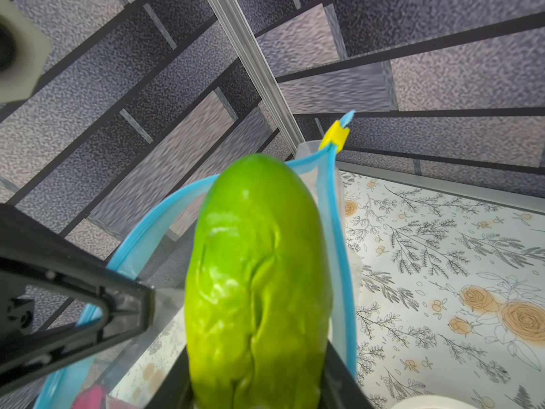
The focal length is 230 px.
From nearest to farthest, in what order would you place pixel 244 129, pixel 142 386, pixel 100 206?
pixel 142 386
pixel 100 206
pixel 244 129

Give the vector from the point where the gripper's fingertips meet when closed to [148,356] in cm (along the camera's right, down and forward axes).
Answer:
(-24.3, 23.5, 34.5)

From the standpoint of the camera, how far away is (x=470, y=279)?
0.31 metres

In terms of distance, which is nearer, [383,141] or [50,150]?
[50,150]

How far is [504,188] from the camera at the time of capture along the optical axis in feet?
1.23

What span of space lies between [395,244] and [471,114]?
0.20 meters

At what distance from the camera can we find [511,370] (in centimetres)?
24.7

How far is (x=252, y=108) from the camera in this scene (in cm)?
56.2

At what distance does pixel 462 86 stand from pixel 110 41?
0.53 m

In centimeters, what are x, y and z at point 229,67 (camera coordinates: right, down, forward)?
(-9.6, -28.1, 49.9)

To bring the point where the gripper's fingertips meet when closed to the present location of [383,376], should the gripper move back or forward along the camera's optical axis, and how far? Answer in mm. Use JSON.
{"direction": "forward", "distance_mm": 192}

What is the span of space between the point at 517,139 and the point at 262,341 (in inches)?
16.67

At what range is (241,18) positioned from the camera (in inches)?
18.06

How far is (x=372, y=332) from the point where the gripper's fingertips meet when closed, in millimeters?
287

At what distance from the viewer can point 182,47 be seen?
43.2 cm

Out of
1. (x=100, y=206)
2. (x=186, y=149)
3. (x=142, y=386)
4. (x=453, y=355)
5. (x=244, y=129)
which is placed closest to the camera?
(x=142, y=386)

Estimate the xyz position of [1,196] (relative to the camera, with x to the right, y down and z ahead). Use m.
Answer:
(-0.431, -0.012, 0.328)

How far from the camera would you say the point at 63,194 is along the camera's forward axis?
374 mm

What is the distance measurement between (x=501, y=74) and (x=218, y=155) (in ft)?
1.53

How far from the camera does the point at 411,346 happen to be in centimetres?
29.3

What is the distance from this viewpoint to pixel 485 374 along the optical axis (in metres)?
0.25

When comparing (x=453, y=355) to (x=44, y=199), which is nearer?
(x=453, y=355)

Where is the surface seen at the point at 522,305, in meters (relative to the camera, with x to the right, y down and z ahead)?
(0.272, 0.103, 0.273)

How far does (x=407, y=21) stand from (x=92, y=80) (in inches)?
18.68

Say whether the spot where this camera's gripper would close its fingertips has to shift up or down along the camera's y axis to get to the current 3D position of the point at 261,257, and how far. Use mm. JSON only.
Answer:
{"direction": "up", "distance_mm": 37}

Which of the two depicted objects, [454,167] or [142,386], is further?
[454,167]
